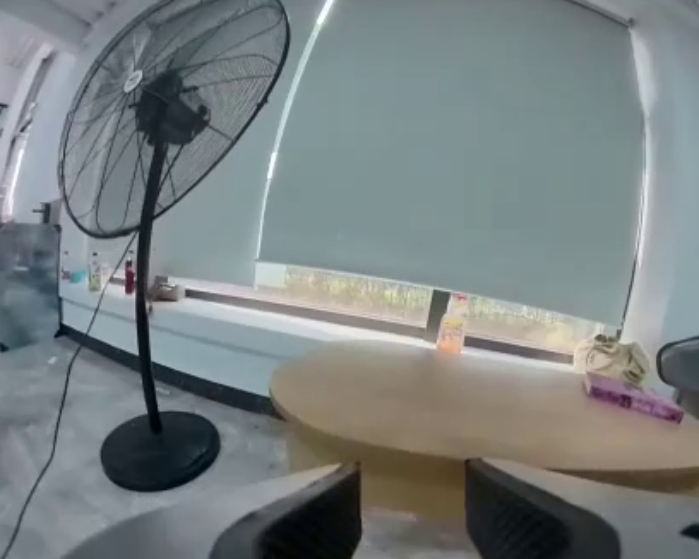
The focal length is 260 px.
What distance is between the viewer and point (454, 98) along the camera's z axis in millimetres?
990

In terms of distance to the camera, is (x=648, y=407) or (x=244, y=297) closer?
(x=648, y=407)

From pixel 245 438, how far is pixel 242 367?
0.281 meters

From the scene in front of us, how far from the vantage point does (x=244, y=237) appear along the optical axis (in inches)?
48.59

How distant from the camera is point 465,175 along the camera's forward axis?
3.196ft

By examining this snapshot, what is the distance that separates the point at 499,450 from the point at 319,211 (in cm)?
107.1

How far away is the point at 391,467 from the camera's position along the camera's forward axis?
0.840 feet

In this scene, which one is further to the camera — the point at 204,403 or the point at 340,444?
the point at 204,403

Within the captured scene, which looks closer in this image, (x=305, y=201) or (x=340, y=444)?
(x=340, y=444)

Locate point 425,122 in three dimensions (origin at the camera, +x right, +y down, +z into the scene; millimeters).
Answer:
(288, -678, 1020)

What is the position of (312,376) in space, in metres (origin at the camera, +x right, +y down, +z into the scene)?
(-0.068, 0.164, 0.430)

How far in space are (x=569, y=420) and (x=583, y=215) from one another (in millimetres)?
999

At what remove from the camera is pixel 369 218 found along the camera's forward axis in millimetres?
1072

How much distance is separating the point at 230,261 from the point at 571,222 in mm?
1543

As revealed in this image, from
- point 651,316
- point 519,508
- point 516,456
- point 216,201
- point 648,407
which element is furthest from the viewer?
point 216,201

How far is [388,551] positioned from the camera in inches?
15.33

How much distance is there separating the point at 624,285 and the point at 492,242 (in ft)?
2.251

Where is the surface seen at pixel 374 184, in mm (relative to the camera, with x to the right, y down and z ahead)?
(92, -394, 1069)

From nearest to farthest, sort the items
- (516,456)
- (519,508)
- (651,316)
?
(519,508) < (516,456) < (651,316)

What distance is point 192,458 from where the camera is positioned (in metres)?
0.631

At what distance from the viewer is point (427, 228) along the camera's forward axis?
1010 mm

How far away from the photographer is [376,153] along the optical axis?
1.071 metres

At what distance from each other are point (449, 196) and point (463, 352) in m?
0.640
